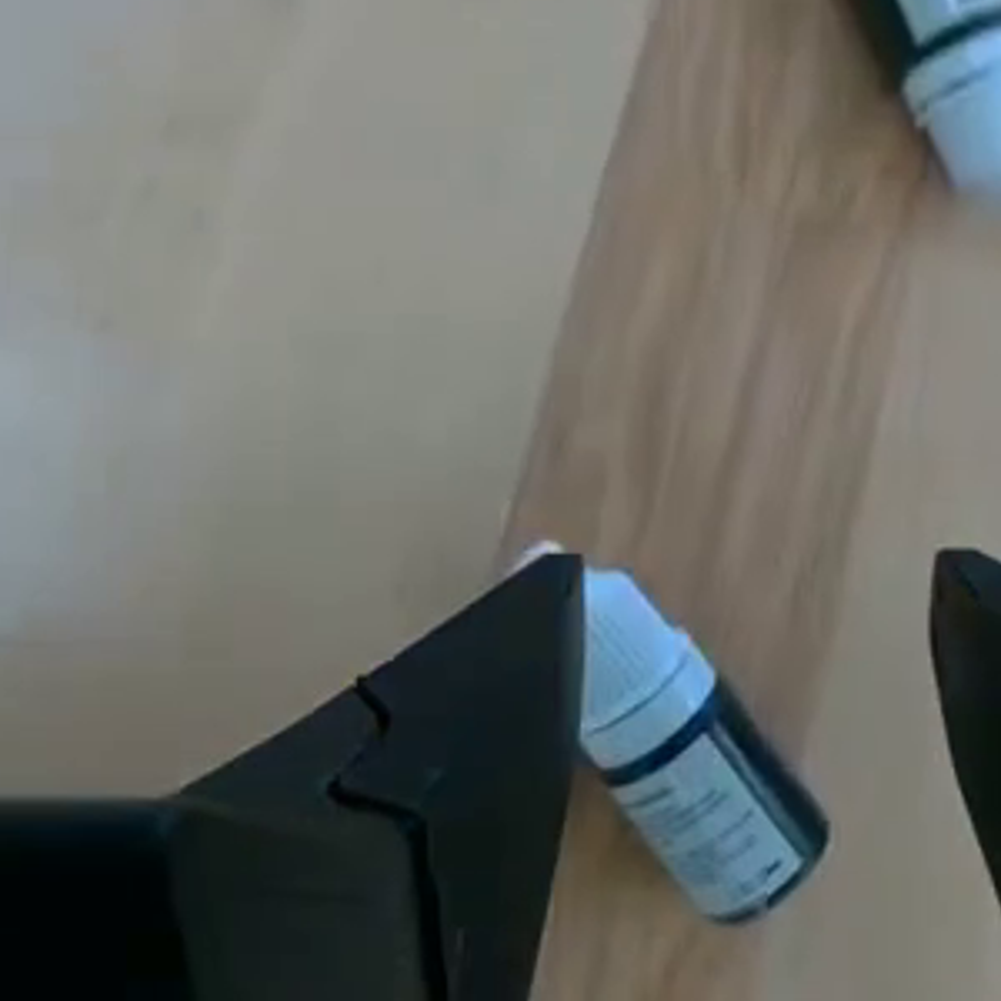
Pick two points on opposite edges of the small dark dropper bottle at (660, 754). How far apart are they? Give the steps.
True size ~ 1.8 cm
Opposite edges: (610, 792), (738, 697)
Apparent size = sqrt((738 - 610)**2 + (792 - 697)**2) = 159 px
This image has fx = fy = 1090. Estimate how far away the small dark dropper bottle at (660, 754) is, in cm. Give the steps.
Depth = focal length * true size / apparent size = 1090 * 1.8 / 159 = 12.3 cm
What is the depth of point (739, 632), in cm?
14.3
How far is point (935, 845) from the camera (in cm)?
14.9
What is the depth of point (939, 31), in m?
0.144
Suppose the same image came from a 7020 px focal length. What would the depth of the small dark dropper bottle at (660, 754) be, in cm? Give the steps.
Depth = focal length * true size / apparent size = 7020 * 1.8 / 159 = 79.5 cm
